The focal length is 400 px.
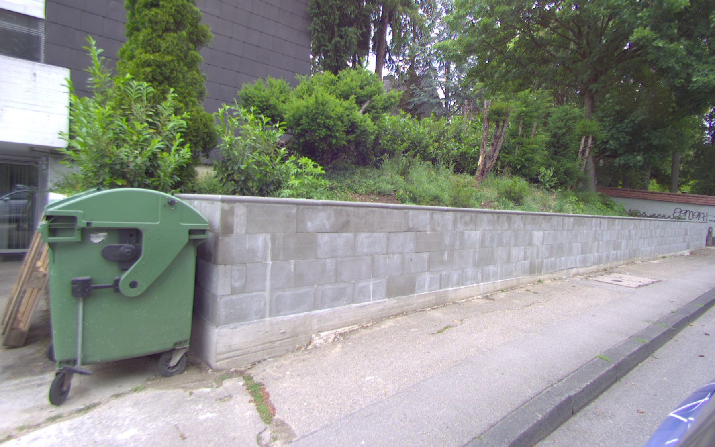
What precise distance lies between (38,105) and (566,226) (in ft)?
31.7

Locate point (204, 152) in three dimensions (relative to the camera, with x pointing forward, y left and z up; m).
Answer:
(5.17, 1.98, 0.89)

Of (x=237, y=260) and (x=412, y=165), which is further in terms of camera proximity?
(x=412, y=165)

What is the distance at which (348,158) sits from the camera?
927 cm

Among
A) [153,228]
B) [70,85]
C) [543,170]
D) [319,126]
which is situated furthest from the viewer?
[543,170]

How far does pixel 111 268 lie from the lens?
2823 millimetres

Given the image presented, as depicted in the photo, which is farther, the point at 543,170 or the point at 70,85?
the point at 543,170

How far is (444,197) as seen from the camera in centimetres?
723

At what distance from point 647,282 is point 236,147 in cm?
775

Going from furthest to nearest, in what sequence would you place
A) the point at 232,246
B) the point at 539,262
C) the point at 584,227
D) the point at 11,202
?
the point at 11,202 → the point at 584,227 → the point at 539,262 → the point at 232,246

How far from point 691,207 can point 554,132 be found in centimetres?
1161

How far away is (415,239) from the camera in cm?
489

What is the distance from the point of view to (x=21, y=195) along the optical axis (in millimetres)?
8993

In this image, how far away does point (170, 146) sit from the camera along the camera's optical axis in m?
4.75

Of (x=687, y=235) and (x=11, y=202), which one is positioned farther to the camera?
(x=687, y=235)

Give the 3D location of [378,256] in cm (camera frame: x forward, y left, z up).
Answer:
(447, -24, -35)

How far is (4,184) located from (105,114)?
656cm

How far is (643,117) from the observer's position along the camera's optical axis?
15843 mm

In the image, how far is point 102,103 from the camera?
14.2 ft

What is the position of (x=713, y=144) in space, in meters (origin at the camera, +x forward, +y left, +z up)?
(20.81, -18.87, 4.02)

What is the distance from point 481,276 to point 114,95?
514 cm

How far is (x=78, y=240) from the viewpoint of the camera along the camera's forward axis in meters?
2.70

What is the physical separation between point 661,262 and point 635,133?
859 cm
